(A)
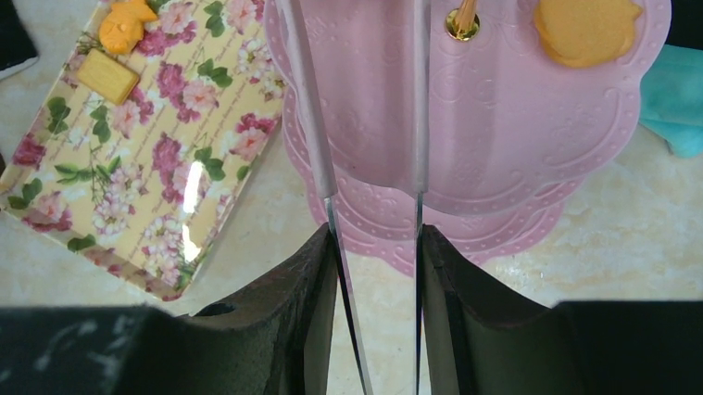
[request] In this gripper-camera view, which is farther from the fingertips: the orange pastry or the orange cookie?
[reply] the orange pastry
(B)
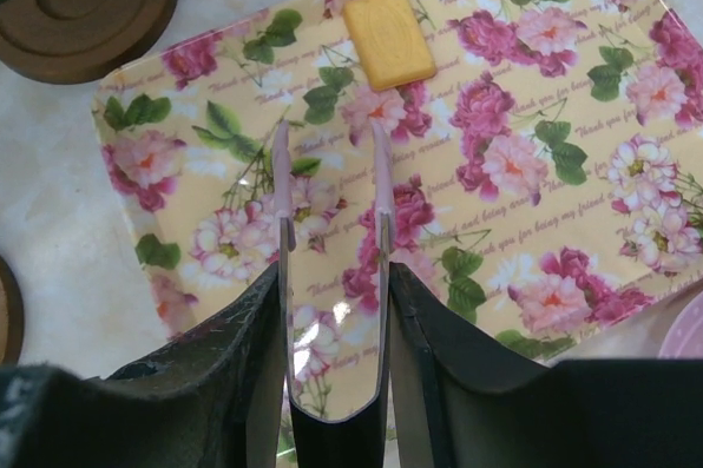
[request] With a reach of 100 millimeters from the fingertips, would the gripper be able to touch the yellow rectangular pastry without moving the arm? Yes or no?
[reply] no
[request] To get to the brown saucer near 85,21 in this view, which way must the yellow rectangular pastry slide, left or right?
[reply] left
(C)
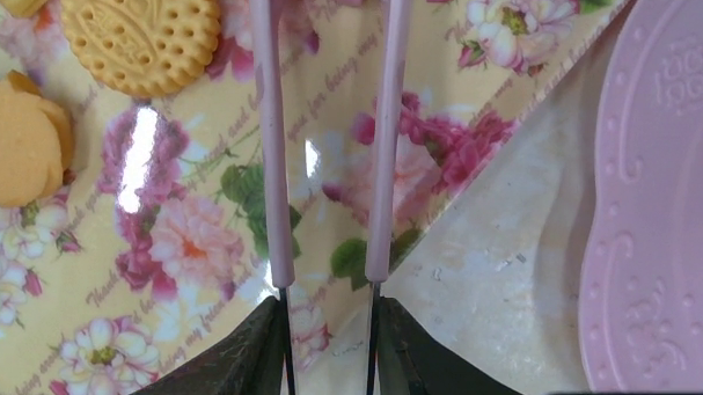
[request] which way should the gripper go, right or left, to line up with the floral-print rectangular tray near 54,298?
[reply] left
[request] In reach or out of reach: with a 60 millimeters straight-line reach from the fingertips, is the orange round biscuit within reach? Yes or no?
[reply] no
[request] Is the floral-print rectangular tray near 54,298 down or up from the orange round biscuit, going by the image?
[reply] down
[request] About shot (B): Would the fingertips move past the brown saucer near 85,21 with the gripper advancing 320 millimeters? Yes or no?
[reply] yes
